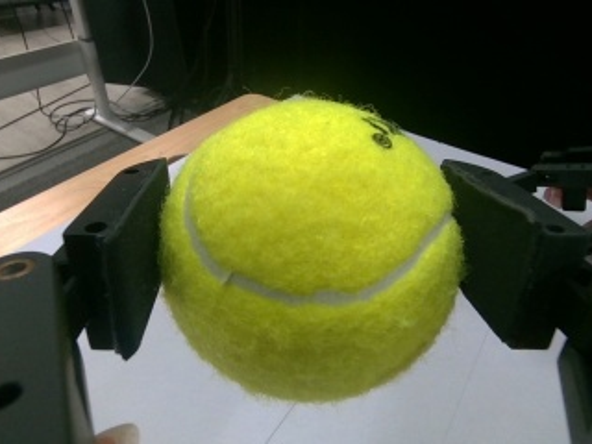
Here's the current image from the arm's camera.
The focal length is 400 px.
Distance of the ball located at [306, 245] from the lens? In centimetres, please. A rough figure will do.
6 cm
How far does the camera sit from the surface at [36, 198]? In centimetres, please. A rough figure will do.
47 cm
which is deeper the surface at [69, 47] or the surface at [465, 113]
the surface at [69, 47]
Please determine whether the surface at [439, 348] is closer to the camera than the surface at [258, 86]. (yes/no)
yes
